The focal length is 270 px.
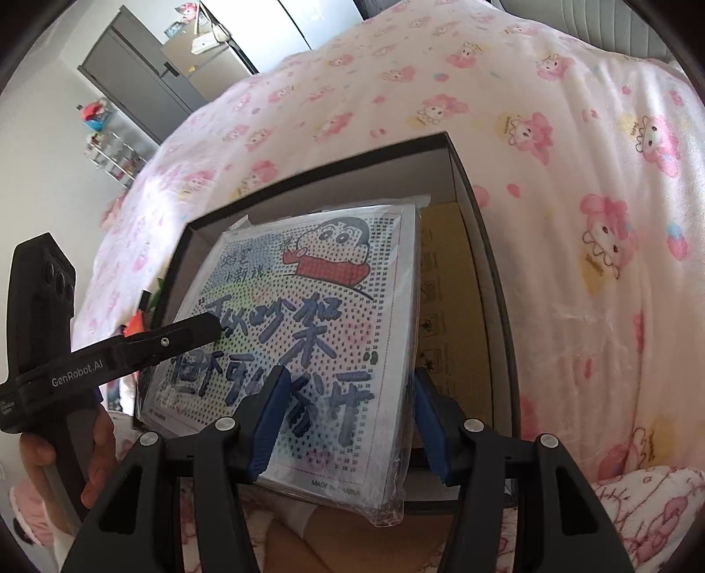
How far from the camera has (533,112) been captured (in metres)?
0.217

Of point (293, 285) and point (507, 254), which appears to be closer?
point (293, 285)

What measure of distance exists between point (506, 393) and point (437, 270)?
122 millimetres

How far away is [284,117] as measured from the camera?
1.630 feet

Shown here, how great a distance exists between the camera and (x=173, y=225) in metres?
0.463

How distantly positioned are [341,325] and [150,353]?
103 mm

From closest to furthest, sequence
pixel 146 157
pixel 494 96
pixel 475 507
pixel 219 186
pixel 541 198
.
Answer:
pixel 475 507 → pixel 541 198 → pixel 494 96 → pixel 219 186 → pixel 146 157

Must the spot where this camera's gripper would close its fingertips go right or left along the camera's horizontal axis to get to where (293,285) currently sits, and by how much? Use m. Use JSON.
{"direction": "left", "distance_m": 0.035}

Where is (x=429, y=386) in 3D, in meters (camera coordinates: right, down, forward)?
(0.031, 0.032, 0.100)

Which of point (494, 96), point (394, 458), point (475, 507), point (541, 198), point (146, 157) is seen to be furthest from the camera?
point (146, 157)

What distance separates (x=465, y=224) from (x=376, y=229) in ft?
0.341

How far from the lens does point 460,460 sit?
0.065 m

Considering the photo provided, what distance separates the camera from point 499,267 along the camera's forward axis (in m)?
0.209

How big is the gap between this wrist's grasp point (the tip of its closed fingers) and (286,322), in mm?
48

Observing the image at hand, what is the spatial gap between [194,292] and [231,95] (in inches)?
38.85

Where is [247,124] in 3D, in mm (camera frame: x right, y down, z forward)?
(-269, -470, 566)

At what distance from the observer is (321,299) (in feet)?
0.485

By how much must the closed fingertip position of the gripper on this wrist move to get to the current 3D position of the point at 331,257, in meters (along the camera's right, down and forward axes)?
(-0.012, -0.064, 0.032)

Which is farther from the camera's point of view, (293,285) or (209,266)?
(209,266)

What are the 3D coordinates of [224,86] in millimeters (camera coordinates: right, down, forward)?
(-893, -1546, 1324)

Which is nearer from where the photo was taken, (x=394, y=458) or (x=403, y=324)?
(x=394, y=458)

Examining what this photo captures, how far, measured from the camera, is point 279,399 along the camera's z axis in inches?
3.88

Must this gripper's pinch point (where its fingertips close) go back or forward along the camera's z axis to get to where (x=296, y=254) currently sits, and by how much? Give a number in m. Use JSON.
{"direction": "forward", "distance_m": 0.045}

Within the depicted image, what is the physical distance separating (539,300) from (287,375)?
0.197m

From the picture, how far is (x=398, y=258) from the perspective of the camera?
14.7 cm

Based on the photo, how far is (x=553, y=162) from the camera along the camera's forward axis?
0.198 metres

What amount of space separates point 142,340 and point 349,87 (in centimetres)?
59.3
